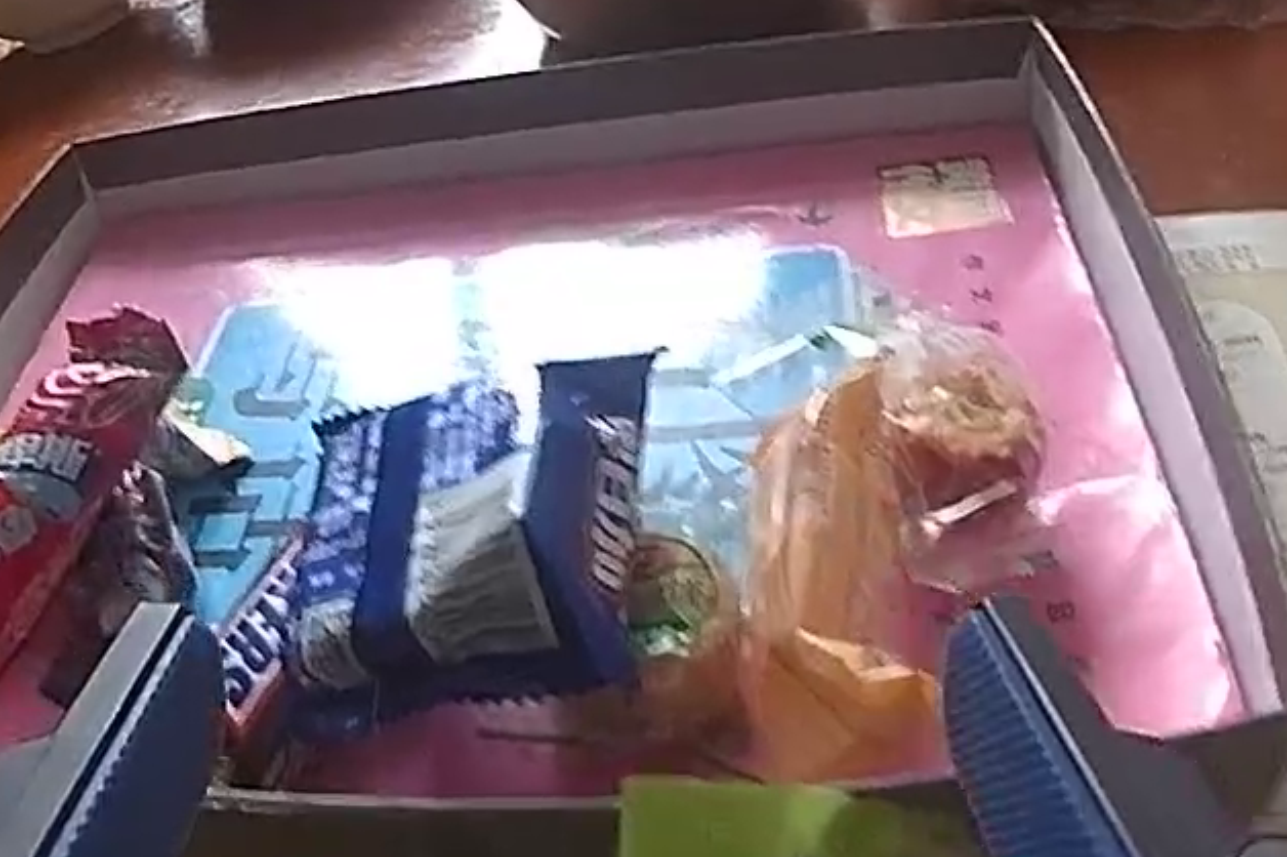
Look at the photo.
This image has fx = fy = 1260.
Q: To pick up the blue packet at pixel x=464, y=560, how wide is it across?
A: about 5.8 cm
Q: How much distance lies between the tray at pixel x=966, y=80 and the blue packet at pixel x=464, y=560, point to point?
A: about 22.3 cm
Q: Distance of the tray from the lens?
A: about 34.2 cm
